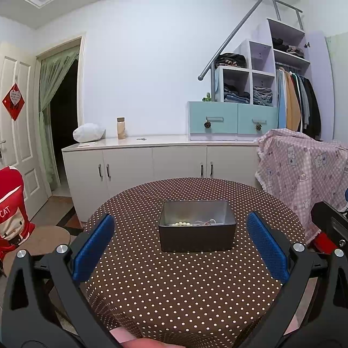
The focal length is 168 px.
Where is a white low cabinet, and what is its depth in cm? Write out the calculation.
Location: (158, 161)
Endpoints: (152, 163), (205, 161)
Size in the image = √((205 − 152)² + (163 − 161)²) = 53 px
Physical size ≈ 37.0 cm
Distance = focal length × physical size / size in the image = 168 × 37.0 / 53 = 117.3 cm
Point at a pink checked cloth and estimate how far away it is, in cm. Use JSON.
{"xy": [307, 167], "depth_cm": 70.5}
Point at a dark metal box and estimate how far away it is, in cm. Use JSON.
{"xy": [197, 237], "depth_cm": 27.9}
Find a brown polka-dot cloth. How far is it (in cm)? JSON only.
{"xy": [179, 291], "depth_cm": 20.7}
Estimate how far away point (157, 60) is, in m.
1.327
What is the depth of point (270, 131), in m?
1.107
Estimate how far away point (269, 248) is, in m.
0.072
